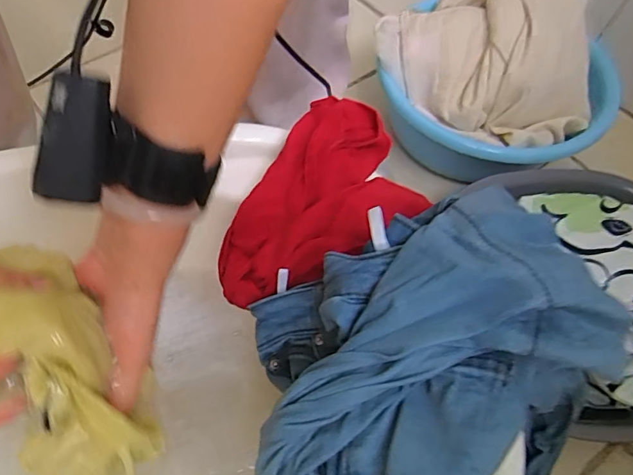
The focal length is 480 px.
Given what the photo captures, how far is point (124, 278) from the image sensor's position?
29.7 cm

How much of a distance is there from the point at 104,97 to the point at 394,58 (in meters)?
0.485

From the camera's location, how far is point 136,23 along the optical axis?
0.256 m

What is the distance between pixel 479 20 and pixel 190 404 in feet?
1.845

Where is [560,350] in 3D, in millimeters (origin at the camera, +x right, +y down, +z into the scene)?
(120, 57, 247)

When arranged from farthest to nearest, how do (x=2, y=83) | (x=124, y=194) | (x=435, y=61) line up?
(x=435, y=61) > (x=2, y=83) > (x=124, y=194)

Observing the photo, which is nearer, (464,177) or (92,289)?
(92,289)

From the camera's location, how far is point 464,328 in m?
0.258

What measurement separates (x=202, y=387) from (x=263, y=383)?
6.0cm

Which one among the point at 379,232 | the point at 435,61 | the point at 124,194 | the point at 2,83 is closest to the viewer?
the point at 124,194

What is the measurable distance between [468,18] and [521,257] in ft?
1.559

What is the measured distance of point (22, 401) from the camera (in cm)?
25.5

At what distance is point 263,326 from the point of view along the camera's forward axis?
379mm

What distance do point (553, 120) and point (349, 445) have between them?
0.523 metres

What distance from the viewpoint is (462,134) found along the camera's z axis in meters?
0.624

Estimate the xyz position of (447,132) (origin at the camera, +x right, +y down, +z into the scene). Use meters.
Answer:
(0.160, -0.128, 0.633)

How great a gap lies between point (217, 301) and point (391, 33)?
42.1cm

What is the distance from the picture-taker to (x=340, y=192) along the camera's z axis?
382 mm

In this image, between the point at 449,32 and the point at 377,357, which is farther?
the point at 449,32

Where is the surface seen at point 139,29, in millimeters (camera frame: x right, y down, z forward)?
(-95, -109, 256)

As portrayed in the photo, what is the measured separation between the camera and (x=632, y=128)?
86.0cm

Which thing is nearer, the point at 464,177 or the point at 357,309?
the point at 357,309

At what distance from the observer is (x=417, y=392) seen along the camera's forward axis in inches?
10.50
